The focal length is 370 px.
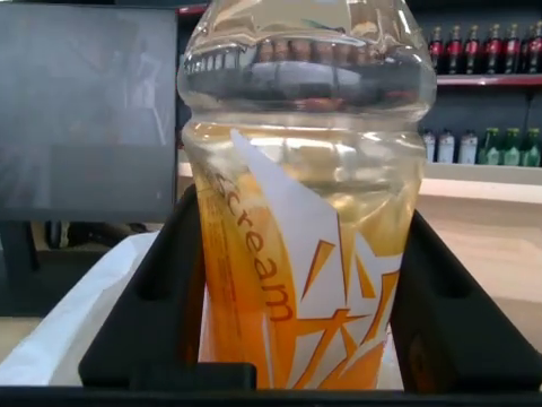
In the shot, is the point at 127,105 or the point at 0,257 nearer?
the point at 127,105

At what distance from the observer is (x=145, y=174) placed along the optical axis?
461 millimetres

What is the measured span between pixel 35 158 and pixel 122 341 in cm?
49.4

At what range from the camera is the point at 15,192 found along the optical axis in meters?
0.47

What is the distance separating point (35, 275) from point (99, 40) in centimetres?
34.0

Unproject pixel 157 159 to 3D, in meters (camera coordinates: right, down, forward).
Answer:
(-0.143, -0.054, 0.461)

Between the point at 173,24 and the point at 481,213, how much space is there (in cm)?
45.6

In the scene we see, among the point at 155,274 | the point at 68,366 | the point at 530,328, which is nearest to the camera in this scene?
the point at 155,274

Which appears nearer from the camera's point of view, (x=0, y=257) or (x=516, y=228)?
(x=516, y=228)

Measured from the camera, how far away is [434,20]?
150.1 centimetres

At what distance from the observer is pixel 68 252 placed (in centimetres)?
59.5

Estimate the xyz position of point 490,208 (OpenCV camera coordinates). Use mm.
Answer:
(276, 6, 470)

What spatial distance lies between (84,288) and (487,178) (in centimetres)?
40.0

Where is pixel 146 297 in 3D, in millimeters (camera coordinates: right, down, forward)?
(-27, 20, 78)

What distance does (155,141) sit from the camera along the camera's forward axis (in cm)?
46.1

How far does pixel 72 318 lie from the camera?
20.0 centimetres

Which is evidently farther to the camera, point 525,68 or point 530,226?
point 525,68

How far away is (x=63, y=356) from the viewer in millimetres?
185

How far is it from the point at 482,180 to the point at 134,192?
40.3 centimetres

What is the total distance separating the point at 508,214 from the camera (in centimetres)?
46.5

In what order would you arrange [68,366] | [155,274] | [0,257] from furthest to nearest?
[0,257] > [68,366] > [155,274]

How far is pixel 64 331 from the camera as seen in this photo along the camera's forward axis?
19.3cm

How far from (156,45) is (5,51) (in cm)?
19.5
